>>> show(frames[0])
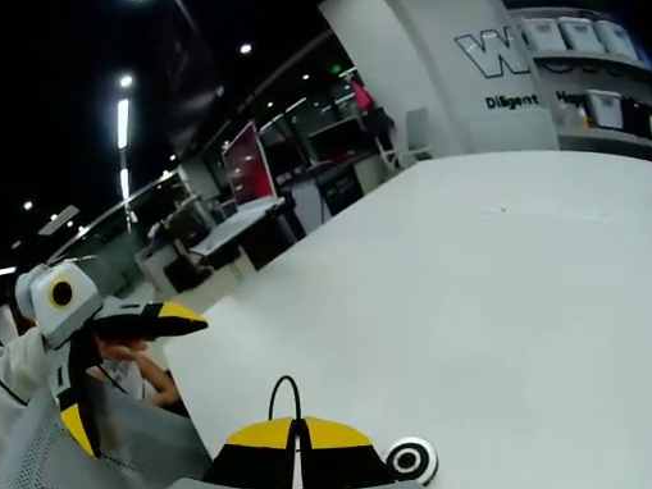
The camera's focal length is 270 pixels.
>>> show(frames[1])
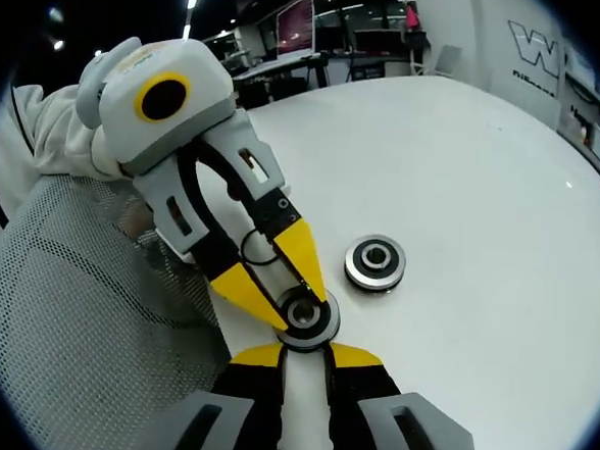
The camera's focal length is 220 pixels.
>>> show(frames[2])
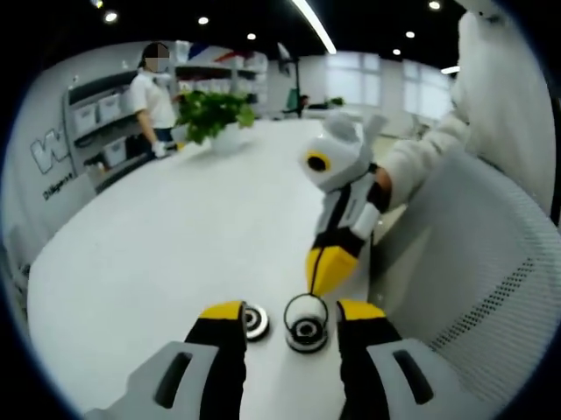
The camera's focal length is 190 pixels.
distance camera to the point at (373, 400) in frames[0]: 216 mm
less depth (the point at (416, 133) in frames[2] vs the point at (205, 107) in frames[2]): the point at (205, 107) in frames[2]
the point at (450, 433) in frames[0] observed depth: 155 mm
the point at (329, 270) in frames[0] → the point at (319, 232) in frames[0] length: 251 mm
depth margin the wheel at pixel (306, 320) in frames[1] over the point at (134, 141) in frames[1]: 40 mm
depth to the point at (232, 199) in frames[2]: 417 mm
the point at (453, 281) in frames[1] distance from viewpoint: 129 mm
